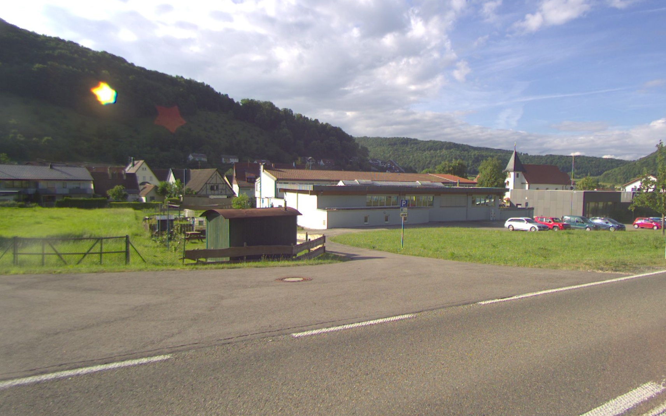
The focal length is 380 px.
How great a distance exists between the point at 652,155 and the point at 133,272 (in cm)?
3653

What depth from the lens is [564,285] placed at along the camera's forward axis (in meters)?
7.02

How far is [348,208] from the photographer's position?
45039 mm

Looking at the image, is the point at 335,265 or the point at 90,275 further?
the point at 335,265

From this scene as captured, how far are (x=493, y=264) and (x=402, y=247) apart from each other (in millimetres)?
8748

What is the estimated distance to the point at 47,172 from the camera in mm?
77784

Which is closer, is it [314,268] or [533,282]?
[533,282]

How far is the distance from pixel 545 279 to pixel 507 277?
2.39 feet

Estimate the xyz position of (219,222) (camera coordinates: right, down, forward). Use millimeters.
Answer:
(-4236, 518, 14434)

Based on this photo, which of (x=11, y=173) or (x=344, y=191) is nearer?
(x=344, y=191)

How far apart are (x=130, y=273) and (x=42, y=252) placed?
7.83 metres

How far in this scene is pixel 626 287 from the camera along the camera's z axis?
6.98 meters

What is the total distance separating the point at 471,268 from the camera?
377 inches

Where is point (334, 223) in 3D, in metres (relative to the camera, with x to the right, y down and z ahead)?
(0.16, 1.75, 44.02)

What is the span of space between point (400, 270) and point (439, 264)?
6.03 ft

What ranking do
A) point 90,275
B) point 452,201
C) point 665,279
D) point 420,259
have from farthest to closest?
1. point 452,201
2. point 420,259
3. point 90,275
4. point 665,279

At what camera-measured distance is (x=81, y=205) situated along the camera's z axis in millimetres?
63694

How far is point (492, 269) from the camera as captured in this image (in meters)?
9.36

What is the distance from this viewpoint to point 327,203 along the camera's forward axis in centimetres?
4675

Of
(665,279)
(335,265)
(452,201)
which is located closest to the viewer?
(665,279)

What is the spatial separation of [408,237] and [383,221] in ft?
70.9

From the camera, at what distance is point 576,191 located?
64.4 meters

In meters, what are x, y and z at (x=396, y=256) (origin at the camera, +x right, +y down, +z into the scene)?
(2.31, 1.70, 13.81)
